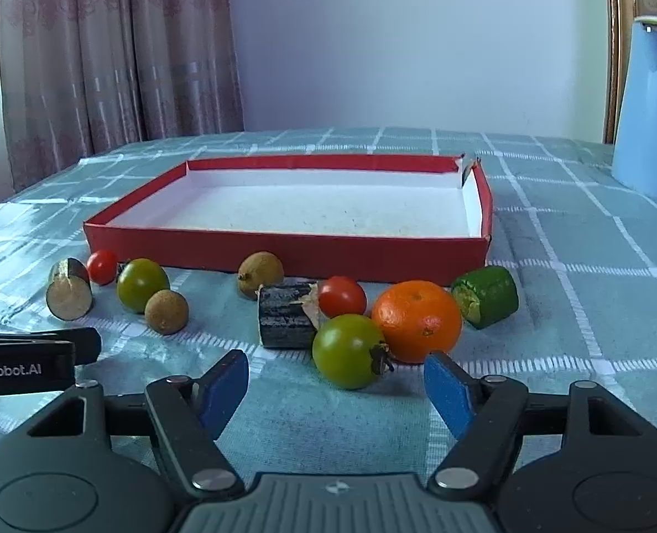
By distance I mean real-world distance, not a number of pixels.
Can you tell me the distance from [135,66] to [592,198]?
3.874 feet

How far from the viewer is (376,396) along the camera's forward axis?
0.18 m

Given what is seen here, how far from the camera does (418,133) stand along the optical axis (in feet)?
2.22

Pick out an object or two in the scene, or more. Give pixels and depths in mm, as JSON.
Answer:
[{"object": "shallow red box", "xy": [286, 250], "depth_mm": 264}, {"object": "green chunk", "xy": [488, 295], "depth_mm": 208}, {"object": "green tomato", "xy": [142, 283], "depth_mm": 241}, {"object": "red cherry tomato", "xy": [102, 267], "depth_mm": 279}]

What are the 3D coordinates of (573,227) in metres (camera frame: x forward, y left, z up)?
(0.322, -0.218, 0.034)

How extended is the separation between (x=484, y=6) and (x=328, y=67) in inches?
20.76

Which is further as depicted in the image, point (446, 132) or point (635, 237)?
point (446, 132)

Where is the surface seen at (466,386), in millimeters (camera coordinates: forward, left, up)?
(96, -34, -30)

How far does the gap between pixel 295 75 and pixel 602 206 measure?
3.774 ft

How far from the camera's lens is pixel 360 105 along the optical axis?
122.9cm

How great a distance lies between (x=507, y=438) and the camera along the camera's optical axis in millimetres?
67

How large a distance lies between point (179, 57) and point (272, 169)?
3.407ft

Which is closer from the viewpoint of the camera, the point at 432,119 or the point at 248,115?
the point at 432,119

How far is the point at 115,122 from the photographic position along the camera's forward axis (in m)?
0.96

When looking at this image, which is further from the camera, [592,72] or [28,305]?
[592,72]

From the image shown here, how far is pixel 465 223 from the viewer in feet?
1.09

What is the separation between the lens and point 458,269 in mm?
246

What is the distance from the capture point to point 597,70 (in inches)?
33.02
